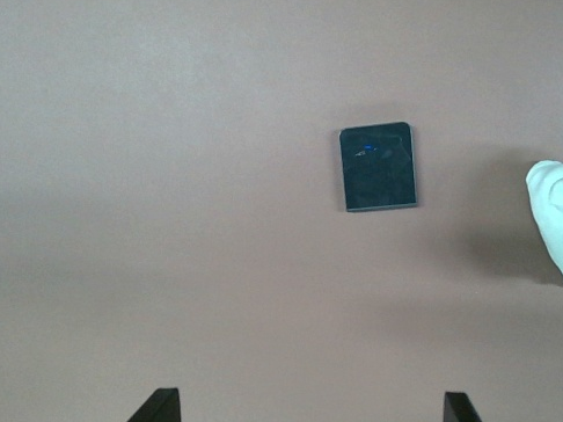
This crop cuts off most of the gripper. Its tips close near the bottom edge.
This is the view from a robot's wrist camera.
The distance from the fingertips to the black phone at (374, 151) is 32.7 centimeters.
